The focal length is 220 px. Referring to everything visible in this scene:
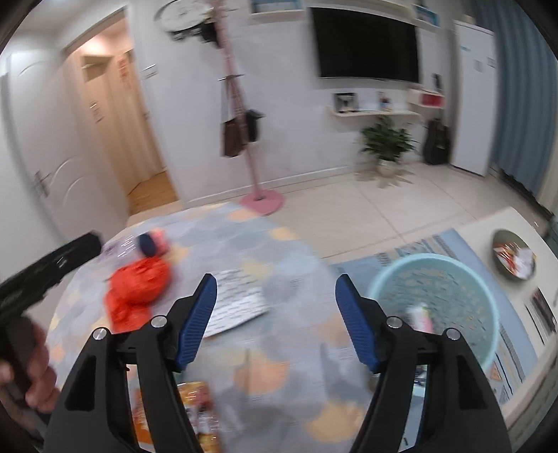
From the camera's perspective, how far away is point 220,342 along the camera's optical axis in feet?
0.695

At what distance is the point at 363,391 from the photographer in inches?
5.91

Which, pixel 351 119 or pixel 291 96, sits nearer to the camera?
pixel 291 96

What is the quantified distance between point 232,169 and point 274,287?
1.624 meters

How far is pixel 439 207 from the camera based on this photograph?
1.378 meters

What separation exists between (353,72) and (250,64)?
78.5 centimetres

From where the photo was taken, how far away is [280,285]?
257mm

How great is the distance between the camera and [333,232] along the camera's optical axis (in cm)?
137.3

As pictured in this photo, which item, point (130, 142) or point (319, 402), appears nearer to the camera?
point (319, 402)

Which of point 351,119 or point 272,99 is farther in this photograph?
point 351,119

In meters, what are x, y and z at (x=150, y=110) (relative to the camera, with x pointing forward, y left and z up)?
(1.302, 0.987, 0.890)

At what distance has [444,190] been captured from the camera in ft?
5.031

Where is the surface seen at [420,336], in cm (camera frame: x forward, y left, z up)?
(6.2, -5.3, -4.2)

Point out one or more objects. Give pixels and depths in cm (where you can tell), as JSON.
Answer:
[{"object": "pink coat stand", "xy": [261, 200], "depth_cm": 171.9}, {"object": "grey patterned cloth", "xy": [278, 272], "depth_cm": 27.3}, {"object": "dark plate", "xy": [513, 257]}, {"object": "wall TV", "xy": [366, 48], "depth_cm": 118.6}, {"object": "white printed paper", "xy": [236, 299], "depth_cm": 25.1}, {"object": "potted plant", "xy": [385, 144], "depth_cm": 156.6}]

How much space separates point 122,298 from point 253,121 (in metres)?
1.313

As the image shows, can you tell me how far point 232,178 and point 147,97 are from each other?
100.8 centimetres

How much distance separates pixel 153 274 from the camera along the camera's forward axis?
260 mm

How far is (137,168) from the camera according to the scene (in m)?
2.704
